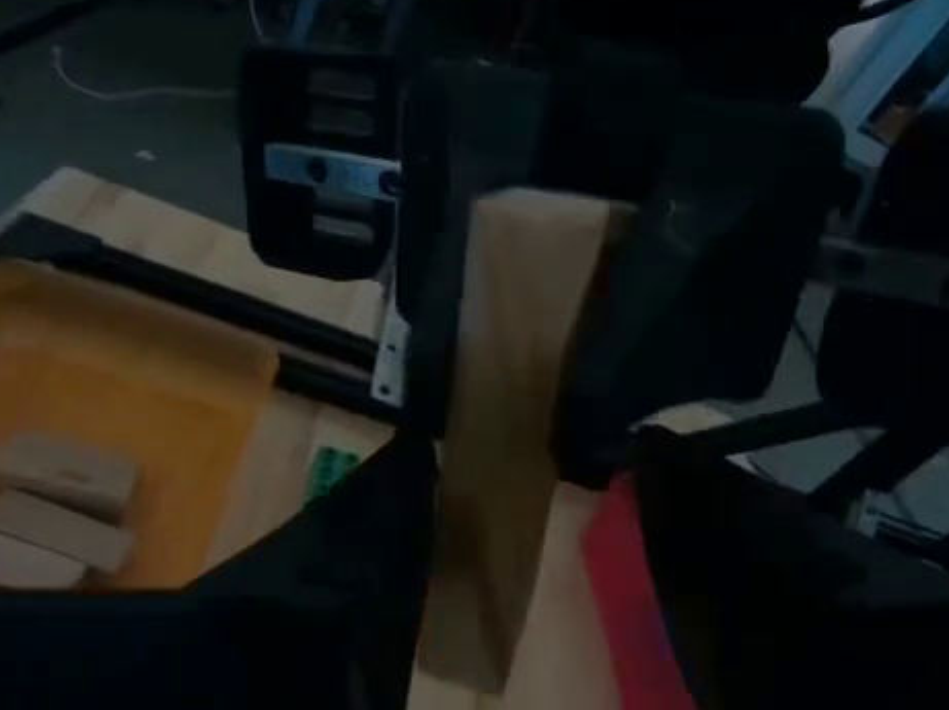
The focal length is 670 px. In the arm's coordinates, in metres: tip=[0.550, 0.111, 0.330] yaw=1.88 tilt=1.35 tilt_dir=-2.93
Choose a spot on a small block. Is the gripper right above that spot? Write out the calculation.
Small block: pixel (46, 464)
Going straight down, the gripper lands at: (543, 461)
Offset right in the image ~ -0.168 m
Offset up in the image ~ 0.195 m
Image right, in the arm's axes = (cos(yaw), sin(yaw)) = (cos(1.88), sin(1.88)) = (-0.304, 0.953)
Image up, in the arm's axes = (-sin(yaw), cos(yaw)) = (-0.953, -0.304)
Move = offset right * image right + offset up * image up = -0.168 * (-0.304, 0.953) + 0.195 * (-0.953, -0.304) = (-0.135, -0.219) m
New position = tip + move = (0.550, 0.111) + (-0.135, -0.219) = (0.415, -0.108) m
Distance to move = sqrt((-0.135)**2 + (-0.219)**2) = 0.257 m
Lined up (within 0.02 m)? 0.257 >= 0.02, so no
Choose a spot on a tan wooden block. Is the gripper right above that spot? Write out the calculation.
Tan wooden block: pixel (21, 515)
Going straight down, the gripper lands at: (543, 461)
Offset right in the image ~ -0.163 m
Offset up in the image ~ 0.162 m (measured in the arm's xy plane; from this camera angle, the point appears below the landing spot)
Image right, in the arm's axes = (cos(yaw), sin(yaw)) = (cos(1.88), sin(1.88)) = (-0.304, 0.953)
Image up, in the arm's axes = (-sin(yaw), cos(yaw)) = (-0.953, -0.304)
Move = offset right * image right + offset up * image up = -0.163 * (-0.304, 0.953) + 0.162 * (-0.953, -0.304) = (-0.105, -0.205) m
New position = tip + move = (0.550, 0.111) + (-0.105, -0.205) = (0.445, -0.094) m
Distance to move = sqrt((-0.105)**2 + (-0.205)**2) = 0.230 m
Lined up (within 0.02 m)? 0.230 >= 0.02, so no
